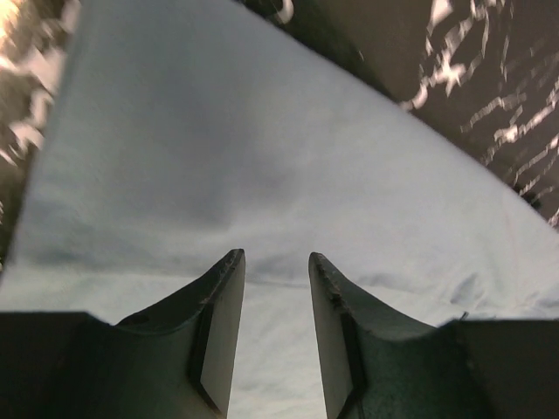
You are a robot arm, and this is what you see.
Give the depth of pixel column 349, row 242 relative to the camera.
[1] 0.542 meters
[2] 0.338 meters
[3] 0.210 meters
[3]
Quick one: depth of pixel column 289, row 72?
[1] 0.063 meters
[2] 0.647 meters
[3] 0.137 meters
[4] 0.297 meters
[3]
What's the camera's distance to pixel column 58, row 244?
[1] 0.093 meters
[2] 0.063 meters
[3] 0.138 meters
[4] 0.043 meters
[3]
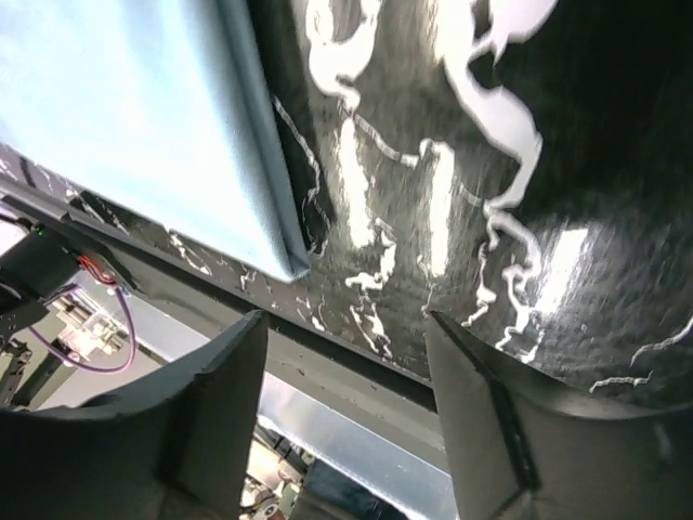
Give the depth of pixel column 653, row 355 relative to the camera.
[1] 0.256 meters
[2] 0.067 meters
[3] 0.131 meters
[3]
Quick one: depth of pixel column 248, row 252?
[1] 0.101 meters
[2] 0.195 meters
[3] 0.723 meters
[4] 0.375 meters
[2]
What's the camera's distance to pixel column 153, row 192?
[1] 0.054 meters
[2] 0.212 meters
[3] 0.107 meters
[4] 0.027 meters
[2]
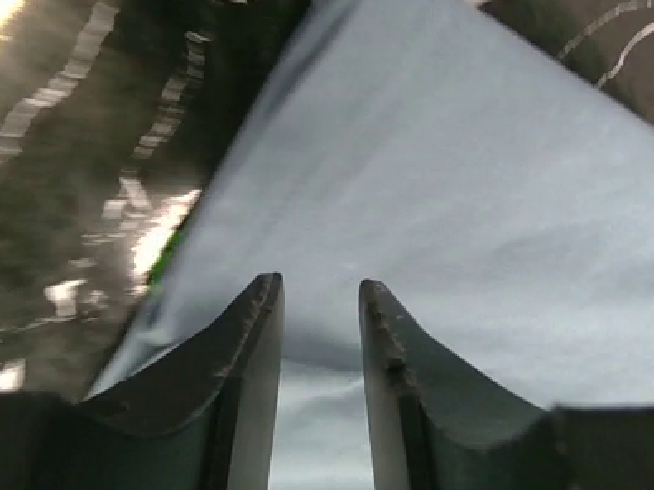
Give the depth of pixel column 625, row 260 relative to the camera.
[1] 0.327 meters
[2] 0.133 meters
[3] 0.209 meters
[3]
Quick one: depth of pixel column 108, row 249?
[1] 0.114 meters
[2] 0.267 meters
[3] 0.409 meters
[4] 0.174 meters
[4]
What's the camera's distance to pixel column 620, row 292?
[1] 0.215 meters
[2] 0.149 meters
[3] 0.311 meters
[1]
